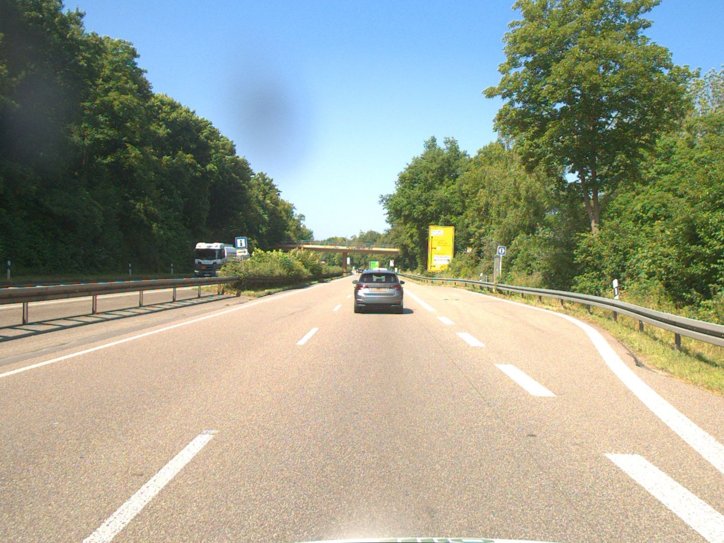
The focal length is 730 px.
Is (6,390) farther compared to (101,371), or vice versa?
(101,371)

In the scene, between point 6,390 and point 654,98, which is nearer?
point 6,390

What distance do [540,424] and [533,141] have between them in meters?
23.3

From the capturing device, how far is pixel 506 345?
1494 centimetres

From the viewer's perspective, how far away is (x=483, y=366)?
11612 mm

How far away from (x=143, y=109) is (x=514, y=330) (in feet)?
188

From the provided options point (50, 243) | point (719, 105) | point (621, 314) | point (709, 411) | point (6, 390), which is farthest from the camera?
point (719, 105)

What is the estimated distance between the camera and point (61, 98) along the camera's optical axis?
51190mm

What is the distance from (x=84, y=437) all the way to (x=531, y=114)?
84.8 ft

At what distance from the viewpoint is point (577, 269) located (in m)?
33.6

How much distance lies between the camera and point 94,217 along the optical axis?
5750cm

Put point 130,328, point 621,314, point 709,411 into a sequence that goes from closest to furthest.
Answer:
point 709,411 < point 130,328 < point 621,314

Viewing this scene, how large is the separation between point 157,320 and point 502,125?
15.9 m

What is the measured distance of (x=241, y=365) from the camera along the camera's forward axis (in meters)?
11.8

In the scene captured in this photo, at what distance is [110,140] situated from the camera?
6671 centimetres

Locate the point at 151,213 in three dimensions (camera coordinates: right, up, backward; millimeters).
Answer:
(-19539, 5125, -68992)

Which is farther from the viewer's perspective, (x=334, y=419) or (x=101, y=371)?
(x=101, y=371)

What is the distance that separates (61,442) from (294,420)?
2.20m

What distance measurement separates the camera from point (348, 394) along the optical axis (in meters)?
9.08

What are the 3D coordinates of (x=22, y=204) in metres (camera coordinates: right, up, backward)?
(-23.02, 4.35, -50.76)

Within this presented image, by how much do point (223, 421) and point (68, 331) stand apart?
1030 centimetres

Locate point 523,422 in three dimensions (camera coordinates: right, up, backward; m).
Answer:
(1.66, -1.48, -7.43)

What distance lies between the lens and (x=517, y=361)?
12.3m
